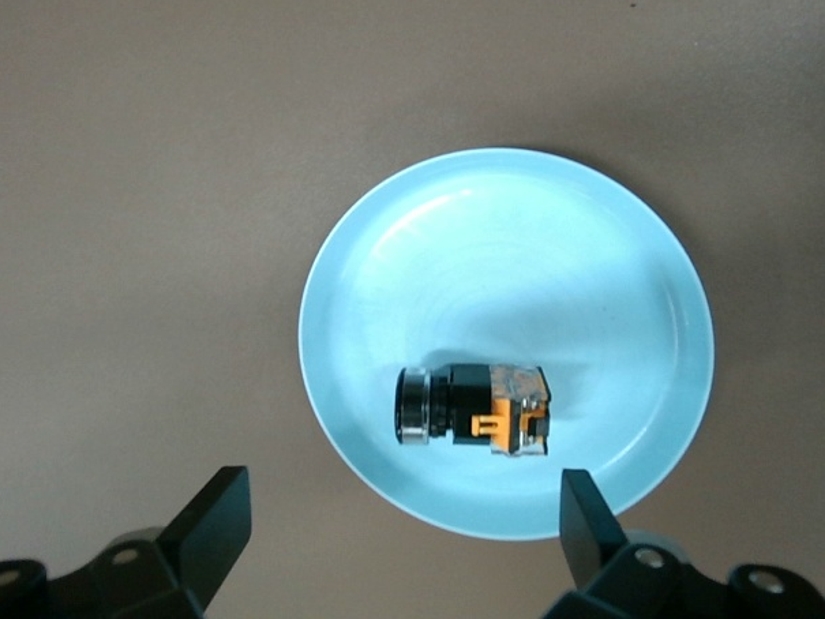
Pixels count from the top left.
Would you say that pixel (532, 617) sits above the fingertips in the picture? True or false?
false

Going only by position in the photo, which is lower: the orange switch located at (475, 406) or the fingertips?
the fingertips

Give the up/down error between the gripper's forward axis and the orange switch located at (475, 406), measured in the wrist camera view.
up 1.0 centimetres

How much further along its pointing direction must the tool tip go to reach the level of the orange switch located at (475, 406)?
6.2 centimetres

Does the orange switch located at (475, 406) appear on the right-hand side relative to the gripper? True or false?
true

